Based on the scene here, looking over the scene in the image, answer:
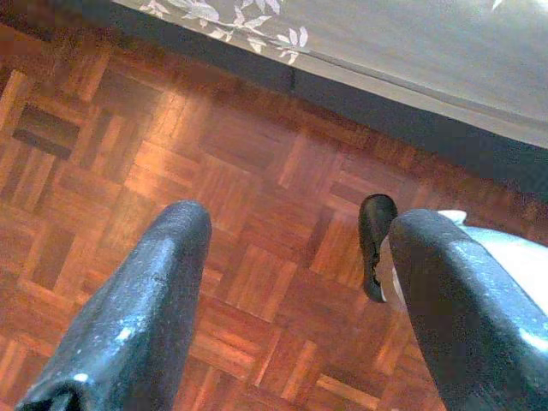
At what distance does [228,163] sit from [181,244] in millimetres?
617

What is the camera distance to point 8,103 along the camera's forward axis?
0.721 metres

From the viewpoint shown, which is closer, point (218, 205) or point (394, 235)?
point (394, 235)

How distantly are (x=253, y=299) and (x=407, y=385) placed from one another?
34.3 cm

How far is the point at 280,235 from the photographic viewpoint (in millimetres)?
674

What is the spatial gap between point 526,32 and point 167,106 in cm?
59.1

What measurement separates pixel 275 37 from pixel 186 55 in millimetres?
317

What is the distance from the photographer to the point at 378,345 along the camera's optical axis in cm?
66.0

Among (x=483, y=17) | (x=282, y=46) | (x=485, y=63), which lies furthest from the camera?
(x=282, y=46)

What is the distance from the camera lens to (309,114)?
66.2 centimetres

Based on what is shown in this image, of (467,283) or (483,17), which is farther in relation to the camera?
(483,17)

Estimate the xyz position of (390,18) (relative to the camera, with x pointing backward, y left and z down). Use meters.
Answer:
(-0.320, -0.108, -0.176)

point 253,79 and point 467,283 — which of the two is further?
point 253,79

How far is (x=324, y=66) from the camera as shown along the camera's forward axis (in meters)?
0.435

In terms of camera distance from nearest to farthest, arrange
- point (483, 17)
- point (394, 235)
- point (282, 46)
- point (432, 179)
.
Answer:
point (394, 235), point (483, 17), point (282, 46), point (432, 179)

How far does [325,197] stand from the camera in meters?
0.664

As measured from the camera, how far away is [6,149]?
72.3cm

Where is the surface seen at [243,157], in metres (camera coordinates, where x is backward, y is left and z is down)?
(-0.677, 0.063, -0.093)

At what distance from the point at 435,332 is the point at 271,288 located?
0.618 meters

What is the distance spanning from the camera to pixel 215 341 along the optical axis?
2.269 feet

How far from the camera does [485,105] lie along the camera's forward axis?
37.9 centimetres

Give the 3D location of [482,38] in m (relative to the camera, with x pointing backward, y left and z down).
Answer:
(-0.299, -0.183, -0.147)

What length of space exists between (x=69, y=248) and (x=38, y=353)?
235 millimetres
